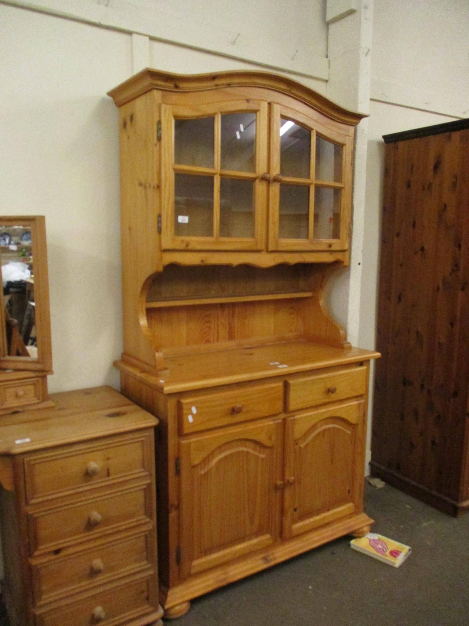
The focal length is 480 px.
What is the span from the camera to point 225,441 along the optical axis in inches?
69.9

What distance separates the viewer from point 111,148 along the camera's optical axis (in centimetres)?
190

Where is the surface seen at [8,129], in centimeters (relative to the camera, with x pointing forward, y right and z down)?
(169, -79, -64)

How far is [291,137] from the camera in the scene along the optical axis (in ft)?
6.36

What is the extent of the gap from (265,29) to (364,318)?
5.05ft

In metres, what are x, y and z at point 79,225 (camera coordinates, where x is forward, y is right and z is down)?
(1.87, -0.60, -0.34)

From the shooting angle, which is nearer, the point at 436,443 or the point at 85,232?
the point at 85,232

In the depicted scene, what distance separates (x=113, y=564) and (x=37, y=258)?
3.39 ft

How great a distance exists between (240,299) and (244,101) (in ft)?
2.66

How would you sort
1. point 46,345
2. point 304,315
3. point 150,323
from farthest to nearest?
1. point 304,315
2. point 150,323
3. point 46,345

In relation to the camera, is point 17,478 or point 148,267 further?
point 148,267

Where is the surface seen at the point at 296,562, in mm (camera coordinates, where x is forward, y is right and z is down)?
(2047, 263, 1056)

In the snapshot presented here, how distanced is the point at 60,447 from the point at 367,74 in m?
2.10

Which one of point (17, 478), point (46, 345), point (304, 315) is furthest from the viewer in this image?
point (304, 315)

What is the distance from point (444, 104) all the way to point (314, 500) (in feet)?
7.99

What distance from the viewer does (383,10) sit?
2.60 meters

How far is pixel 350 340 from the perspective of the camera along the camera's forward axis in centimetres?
236

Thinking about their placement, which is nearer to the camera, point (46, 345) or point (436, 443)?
point (46, 345)

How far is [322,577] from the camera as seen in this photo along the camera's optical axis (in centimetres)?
196

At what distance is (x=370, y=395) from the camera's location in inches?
111

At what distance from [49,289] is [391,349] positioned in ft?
5.97

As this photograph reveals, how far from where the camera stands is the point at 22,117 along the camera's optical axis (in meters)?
1.71

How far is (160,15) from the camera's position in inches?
75.2
